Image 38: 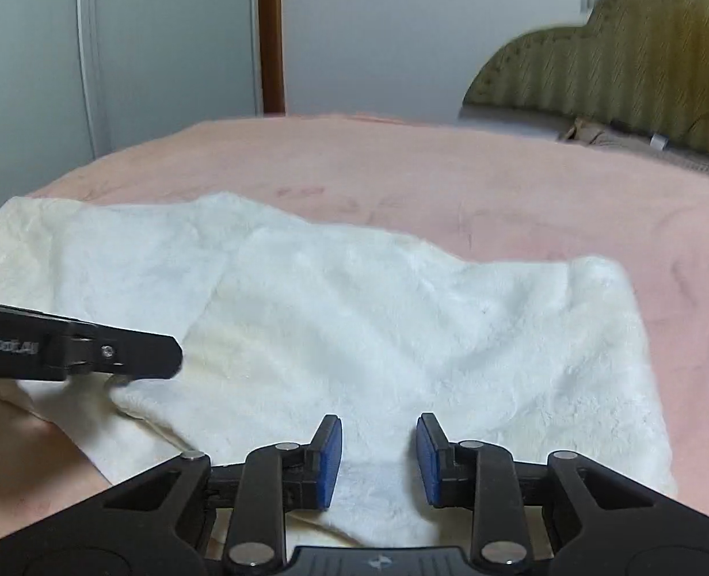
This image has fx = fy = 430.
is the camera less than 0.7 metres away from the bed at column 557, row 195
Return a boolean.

true

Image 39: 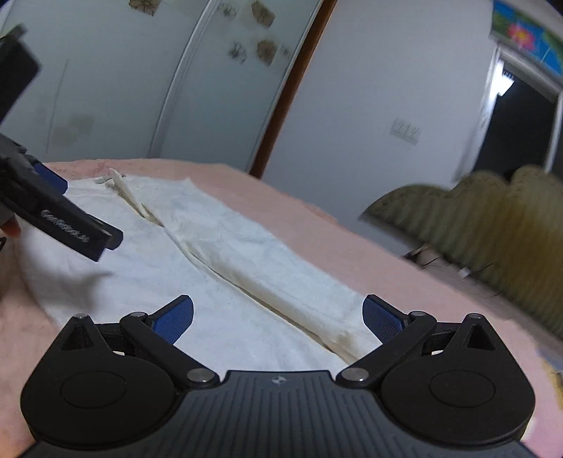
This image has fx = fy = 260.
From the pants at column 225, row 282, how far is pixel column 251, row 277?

0.03 metres

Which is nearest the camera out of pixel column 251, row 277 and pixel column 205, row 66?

pixel column 251, row 277

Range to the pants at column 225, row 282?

0.28 metres

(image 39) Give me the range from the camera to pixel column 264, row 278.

0.30 metres

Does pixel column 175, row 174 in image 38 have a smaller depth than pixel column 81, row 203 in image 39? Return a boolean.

false

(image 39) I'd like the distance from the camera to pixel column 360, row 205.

1.46 metres

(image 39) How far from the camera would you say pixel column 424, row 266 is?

1.03 metres

